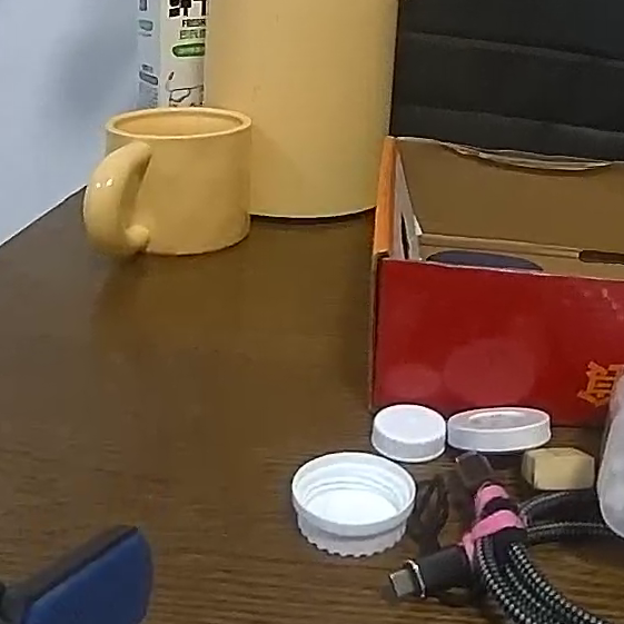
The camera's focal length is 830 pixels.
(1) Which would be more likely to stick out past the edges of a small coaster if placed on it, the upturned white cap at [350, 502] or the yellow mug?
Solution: The yellow mug
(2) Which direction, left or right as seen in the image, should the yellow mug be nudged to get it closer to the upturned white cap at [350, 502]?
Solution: Right
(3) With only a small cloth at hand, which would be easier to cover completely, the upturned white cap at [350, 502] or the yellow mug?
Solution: The upturned white cap
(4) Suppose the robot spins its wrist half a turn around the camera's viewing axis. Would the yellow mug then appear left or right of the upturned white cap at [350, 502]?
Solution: Right
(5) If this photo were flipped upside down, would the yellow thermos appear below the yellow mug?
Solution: Yes
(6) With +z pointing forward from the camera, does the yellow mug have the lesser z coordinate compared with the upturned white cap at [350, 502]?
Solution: No
